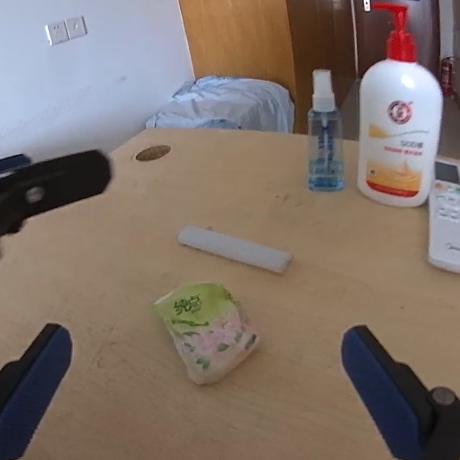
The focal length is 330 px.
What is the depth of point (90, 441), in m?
0.171
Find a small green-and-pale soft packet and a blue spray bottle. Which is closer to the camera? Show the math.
Small green-and-pale soft packet: pixel (209, 328), depth ~ 20.9 cm
Blue spray bottle: pixel (324, 117), depth ~ 29.2 cm
Depths: 20.9 < 29.2
Closer: small green-and-pale soft packet
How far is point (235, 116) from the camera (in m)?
1.247
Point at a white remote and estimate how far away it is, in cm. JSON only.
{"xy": [453, 247], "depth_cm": 21.3}
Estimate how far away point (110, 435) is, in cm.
17.4
